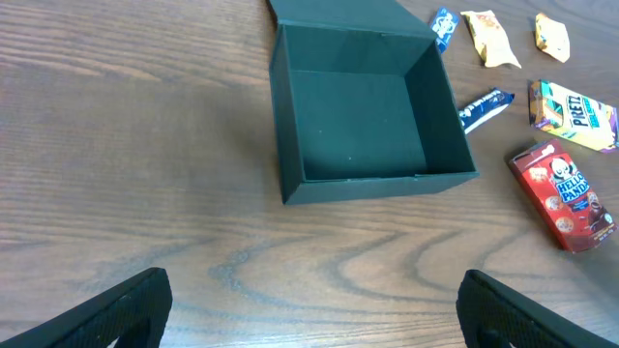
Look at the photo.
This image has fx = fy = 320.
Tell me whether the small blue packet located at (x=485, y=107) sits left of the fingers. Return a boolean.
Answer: False
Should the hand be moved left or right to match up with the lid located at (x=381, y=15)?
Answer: Right.
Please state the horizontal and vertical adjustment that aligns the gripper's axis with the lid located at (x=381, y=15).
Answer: Right 8.9 cm, then up 7.9 cm.
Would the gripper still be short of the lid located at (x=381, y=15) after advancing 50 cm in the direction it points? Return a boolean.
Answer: False
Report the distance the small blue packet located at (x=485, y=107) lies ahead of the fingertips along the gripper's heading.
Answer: 37.3 cm.
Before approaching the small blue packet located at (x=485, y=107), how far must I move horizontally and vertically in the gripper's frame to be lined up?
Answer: Right 24.7 cm, then down 3.8 cm.
